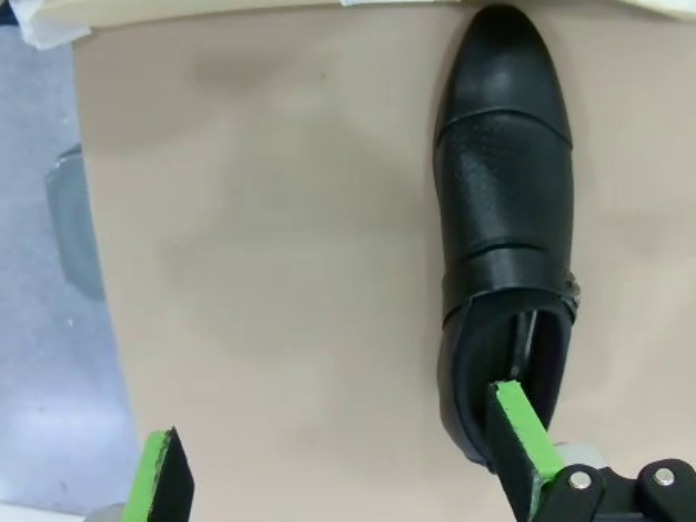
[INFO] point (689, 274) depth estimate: 369 mm
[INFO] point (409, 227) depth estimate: 354 mm
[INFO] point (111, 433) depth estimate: 1382 mm
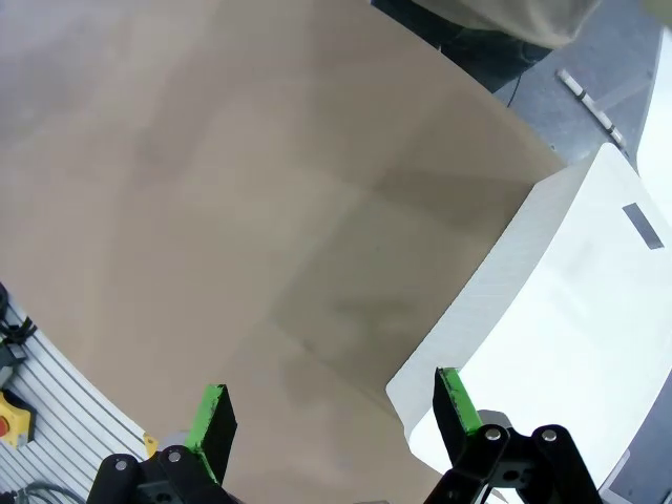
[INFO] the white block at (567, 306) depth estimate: 309 mm
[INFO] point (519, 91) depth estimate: 1032 mm
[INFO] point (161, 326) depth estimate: 420 mm
